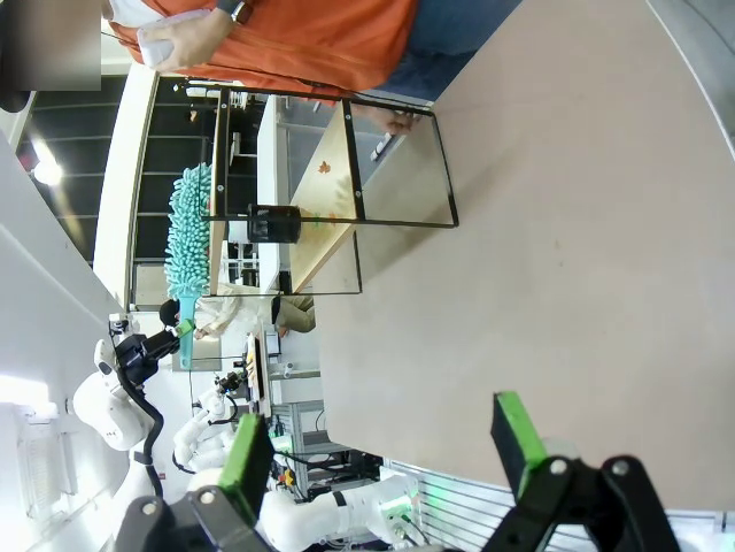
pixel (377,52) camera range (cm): 66.8
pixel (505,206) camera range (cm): 49.6
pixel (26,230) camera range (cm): 226.7
